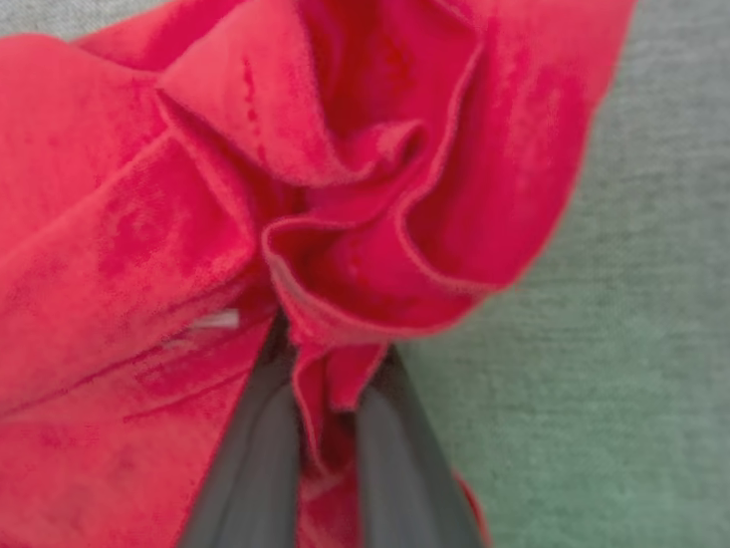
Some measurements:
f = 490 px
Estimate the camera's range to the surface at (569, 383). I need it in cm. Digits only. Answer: 8.8
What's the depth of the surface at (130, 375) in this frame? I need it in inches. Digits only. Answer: 3.7
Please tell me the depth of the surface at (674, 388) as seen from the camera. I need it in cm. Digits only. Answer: 8.7
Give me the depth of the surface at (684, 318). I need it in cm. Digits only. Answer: 8.6
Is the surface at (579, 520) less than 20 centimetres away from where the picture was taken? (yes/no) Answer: Yes.
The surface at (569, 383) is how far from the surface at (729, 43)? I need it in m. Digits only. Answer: 0.064
